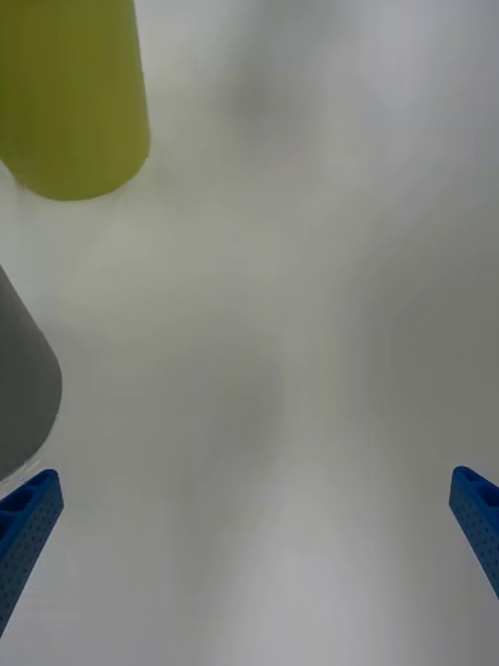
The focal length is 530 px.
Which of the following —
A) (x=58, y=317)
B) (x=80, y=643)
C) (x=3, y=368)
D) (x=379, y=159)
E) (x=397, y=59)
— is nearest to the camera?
(x=3, y=368)

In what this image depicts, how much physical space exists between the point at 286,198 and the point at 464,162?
0.659ft

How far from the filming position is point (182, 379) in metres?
0.466

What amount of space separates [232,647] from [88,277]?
13.51 inches

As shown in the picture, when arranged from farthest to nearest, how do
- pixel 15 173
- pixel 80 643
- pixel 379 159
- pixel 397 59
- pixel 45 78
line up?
pixel 397 59 > pixel 379 159 > pixel 15 173 > pixel 45 78 > pixel 80 643

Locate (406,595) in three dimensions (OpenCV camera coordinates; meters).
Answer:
(0.116, 0.194, 0.387)

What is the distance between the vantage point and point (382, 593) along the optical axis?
388 millimetres

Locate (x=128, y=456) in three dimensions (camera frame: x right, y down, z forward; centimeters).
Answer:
(-9.9, 10.2, 43.7)

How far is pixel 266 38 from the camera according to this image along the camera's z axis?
26.14 inches

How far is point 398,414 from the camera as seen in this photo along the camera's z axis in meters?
0.448

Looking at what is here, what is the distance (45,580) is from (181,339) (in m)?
0.220

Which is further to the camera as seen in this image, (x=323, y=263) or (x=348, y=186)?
(x=348, y=186)

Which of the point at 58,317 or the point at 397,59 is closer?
the point at 58,317

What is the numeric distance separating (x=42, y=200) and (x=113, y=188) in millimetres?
76

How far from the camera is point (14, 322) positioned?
1.167 ft

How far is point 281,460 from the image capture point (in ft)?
1.420

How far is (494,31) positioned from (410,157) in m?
0.250

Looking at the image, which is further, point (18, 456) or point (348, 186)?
point (348, 186)

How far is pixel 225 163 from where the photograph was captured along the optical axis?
574 mm

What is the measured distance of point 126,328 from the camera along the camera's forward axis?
48.9 cm

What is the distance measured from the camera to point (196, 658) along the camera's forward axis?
14.68 inches

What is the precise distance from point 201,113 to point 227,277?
0.223 m

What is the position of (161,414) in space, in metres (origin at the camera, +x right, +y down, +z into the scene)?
(-0.075, 0.069, 0.453)
